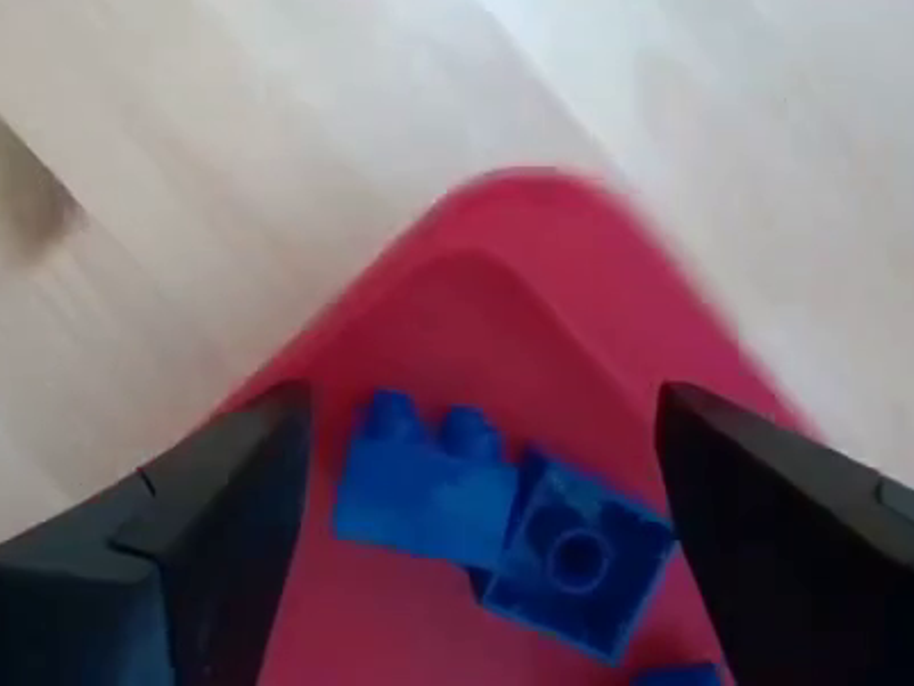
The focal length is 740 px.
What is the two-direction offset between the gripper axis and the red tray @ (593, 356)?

3.0 cm right and 2.1 cm down.

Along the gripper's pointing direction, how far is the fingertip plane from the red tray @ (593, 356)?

~5.7 cm.

